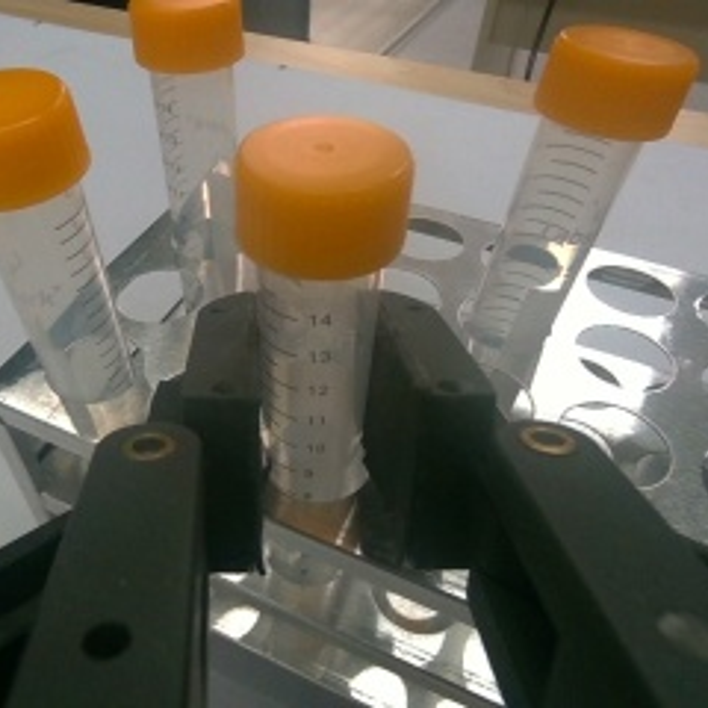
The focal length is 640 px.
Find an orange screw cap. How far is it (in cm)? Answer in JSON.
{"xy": [618, 75], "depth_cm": 9.3}
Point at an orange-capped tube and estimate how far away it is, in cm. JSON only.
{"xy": [323, 166], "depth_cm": 6.0}
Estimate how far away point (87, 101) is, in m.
0.378
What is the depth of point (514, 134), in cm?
35.0
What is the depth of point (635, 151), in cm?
10.1
